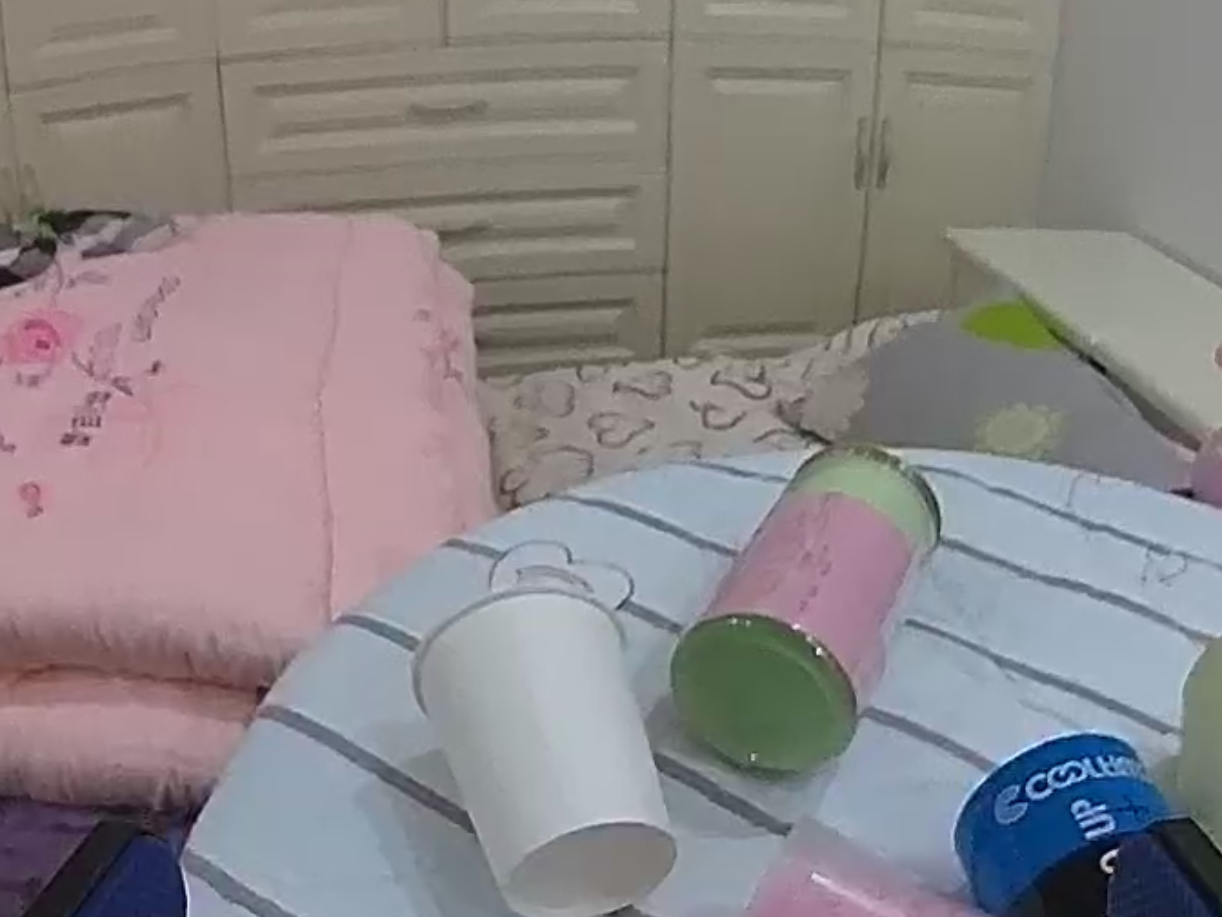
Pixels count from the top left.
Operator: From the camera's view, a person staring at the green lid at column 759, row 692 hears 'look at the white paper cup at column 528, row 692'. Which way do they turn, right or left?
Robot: left
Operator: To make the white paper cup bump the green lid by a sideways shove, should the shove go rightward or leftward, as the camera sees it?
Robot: rightward
